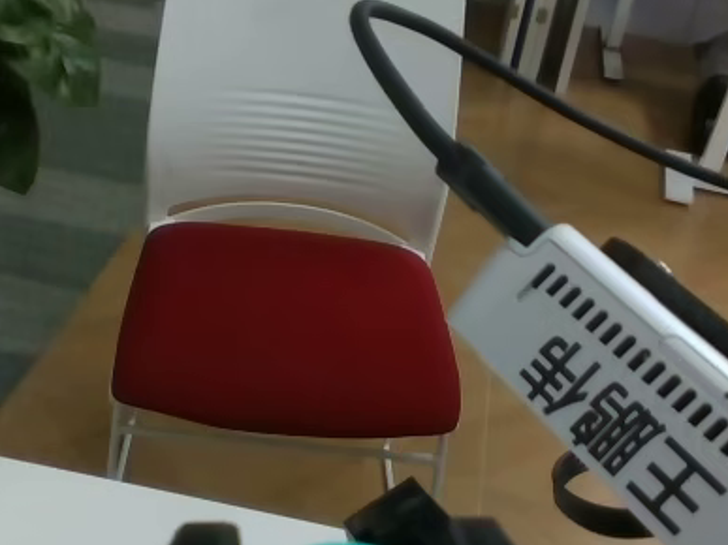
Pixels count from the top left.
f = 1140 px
The z-distance from the camera to pixel [459, 19] is 1.4 meters.
Along the camera's viewing axis, pixel [266, 85] is 1.4 meters out.
The distance between the camera and the red-seated chair at [290, 318] comes out to 1.3 meters.
